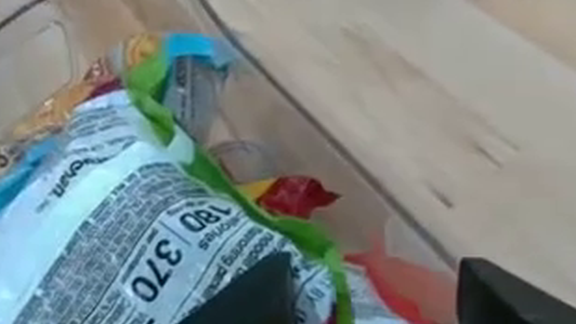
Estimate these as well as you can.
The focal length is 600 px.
From this vantage point, how far off is the spot at pixel (528, 235)? (in cm) Digits only. -> 22.3
What's the z-distance of the spot at pixel (476, 237) from the camera? (in cm) Digits only. -> 23.0
distance camera the spot at pixel (337, 237)
(in cm) Digits only. -> 25.3
Estimate the camera's range to the spot at pixel (82, 263). (in cm) Digits only. -> 13.1
Please report the distance between the lens and the spot at pixel (324, 15). (in cm) Digits only. -> 32.8
